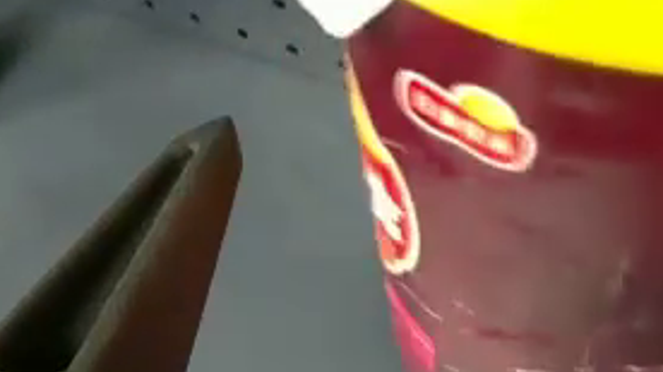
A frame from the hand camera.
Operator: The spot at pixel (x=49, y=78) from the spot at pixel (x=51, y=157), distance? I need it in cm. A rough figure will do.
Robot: 5 centimeters
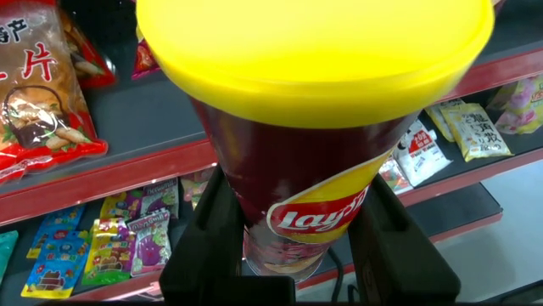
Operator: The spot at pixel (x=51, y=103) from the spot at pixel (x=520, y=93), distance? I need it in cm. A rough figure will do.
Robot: 101 centimeters
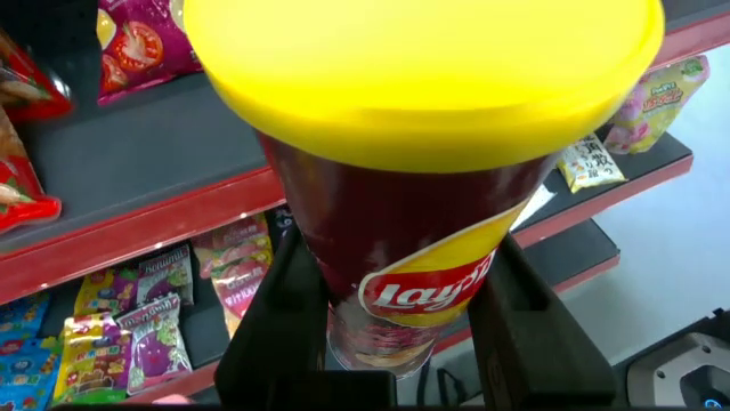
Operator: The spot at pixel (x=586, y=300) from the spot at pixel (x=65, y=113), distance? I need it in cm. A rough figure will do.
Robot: 139 centimeters
